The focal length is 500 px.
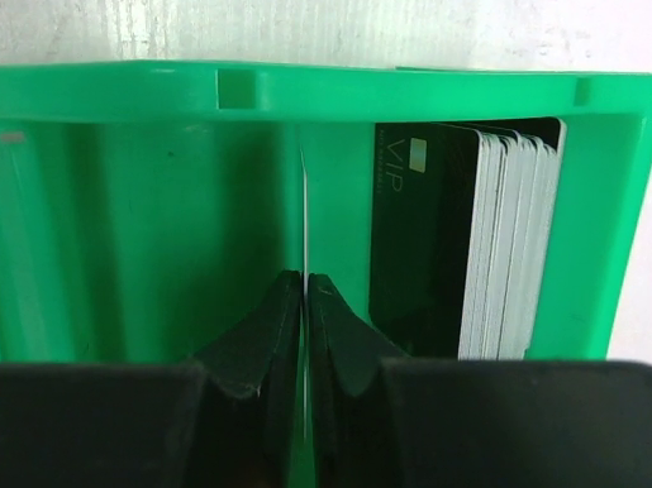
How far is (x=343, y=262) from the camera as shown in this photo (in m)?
0.20

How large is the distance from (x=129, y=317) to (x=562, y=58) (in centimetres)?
21.1

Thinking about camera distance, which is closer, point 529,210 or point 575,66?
point 529,210

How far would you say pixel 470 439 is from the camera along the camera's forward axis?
3.1 cm

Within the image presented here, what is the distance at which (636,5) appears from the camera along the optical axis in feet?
0.76

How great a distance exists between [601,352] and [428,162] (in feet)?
0.27

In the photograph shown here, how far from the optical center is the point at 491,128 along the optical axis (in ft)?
0.51

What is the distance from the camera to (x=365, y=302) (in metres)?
0.21

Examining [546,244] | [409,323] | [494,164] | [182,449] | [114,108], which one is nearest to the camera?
[182,449]

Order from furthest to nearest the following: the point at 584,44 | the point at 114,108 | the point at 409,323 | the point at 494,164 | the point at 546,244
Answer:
the point at 584,44 > the point at 409,323 > the point at 546,244 > the point at 494,164 > the point at 114,108

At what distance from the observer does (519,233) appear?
0.16 m

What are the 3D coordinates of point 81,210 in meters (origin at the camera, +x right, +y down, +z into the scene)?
(-0.075, -0.010, 0.150)

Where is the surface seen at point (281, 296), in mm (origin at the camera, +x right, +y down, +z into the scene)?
(-11, 13, 122)

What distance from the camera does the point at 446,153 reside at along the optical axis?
0.512 ft

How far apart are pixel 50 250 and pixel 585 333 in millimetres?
158

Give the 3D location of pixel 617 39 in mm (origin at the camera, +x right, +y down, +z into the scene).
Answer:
(137, -96, 232)

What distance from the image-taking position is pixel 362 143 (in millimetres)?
186

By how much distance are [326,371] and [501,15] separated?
6.93 inches

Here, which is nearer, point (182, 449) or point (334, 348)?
point (182, 449)

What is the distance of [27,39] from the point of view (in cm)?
13.1

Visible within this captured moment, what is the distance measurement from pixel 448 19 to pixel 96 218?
146 millimetres

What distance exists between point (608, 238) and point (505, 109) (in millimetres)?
65

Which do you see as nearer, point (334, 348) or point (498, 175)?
point (334, 348)
